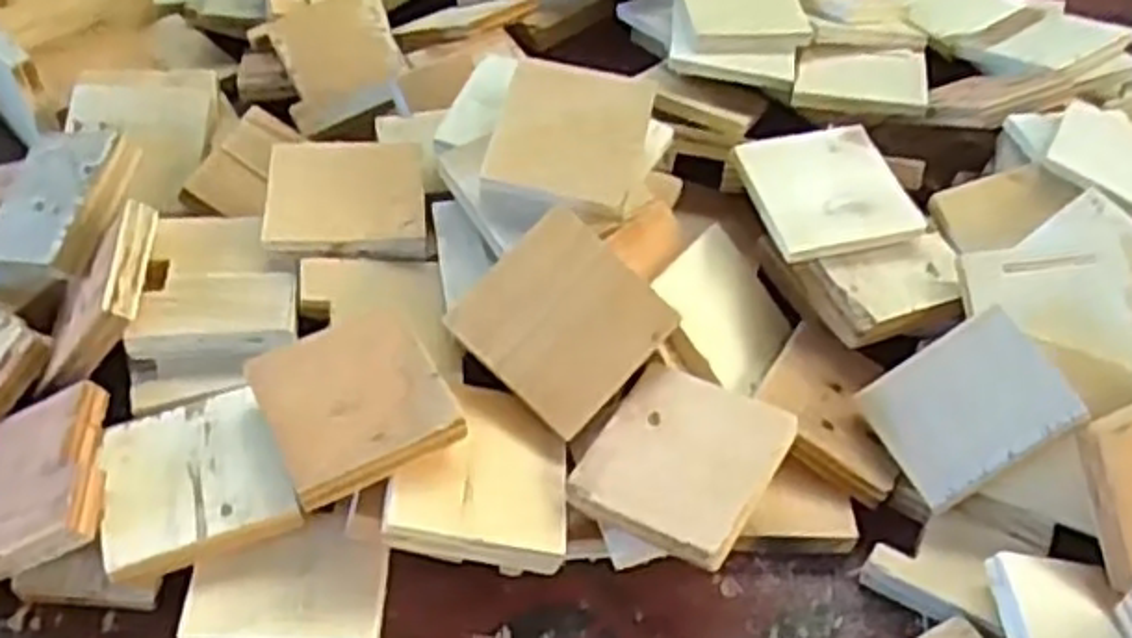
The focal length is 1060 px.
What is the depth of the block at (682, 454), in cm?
52.3
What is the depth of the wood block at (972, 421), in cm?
54.7
